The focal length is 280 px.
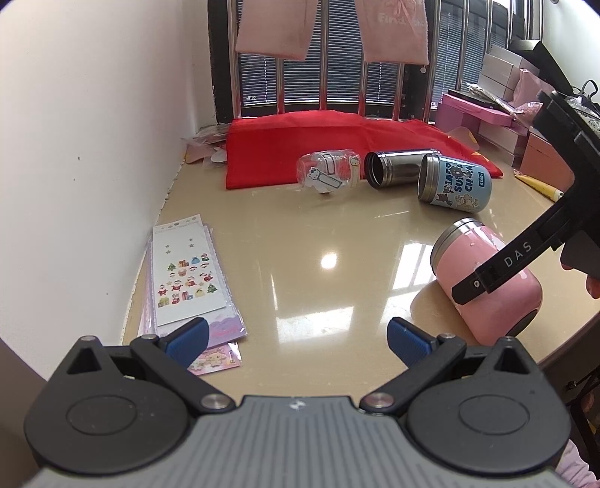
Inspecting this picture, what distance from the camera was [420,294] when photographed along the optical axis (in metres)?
0.29

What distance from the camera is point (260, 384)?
21.4cm

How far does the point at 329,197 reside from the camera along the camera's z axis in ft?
1.47

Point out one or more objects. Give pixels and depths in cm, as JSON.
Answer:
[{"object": "table", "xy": [300, 240], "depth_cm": 36.2}, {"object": "steel cup", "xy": [398, 167], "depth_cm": 44.4}]

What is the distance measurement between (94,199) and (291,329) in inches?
9.18

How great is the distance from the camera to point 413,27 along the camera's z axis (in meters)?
0.56

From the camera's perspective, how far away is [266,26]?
543mm

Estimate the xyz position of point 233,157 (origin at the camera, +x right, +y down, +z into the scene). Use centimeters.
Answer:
(-13.4, -19.1, 54.4)

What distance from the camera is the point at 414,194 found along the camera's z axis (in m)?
0.46

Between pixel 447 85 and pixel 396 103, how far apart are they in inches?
10.73

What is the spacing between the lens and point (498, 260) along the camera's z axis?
0.498ft

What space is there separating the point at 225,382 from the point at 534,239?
25.5 cm

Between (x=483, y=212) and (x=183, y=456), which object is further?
(x=483, y=212)

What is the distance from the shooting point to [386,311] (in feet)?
0.89

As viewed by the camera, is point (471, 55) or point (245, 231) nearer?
point (245, 231)

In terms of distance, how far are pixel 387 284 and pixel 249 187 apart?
11.69 inches

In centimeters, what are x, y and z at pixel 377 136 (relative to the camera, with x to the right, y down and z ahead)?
(19.1, -27.8, 62.3)

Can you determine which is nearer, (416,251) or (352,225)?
(416,251)
